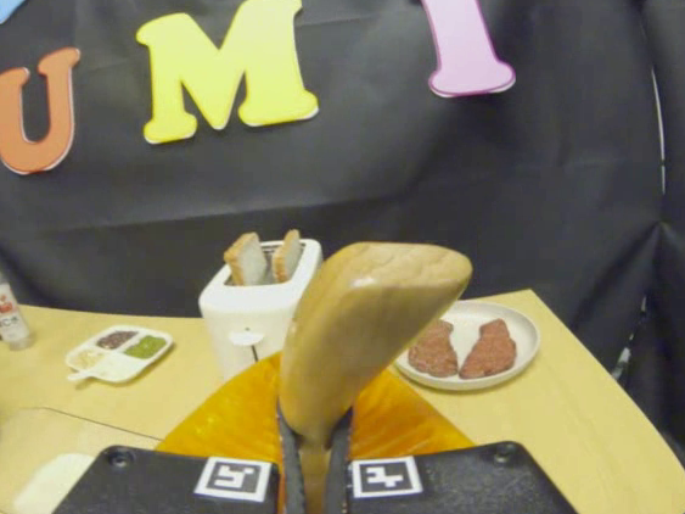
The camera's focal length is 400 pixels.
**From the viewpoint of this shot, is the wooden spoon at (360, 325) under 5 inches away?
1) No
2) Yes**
2

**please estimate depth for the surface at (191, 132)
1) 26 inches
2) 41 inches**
1

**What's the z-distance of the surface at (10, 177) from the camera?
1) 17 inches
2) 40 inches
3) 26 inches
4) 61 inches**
3

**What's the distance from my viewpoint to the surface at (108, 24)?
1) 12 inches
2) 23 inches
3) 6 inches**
2

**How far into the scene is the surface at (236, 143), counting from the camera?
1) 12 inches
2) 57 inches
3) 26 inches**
3

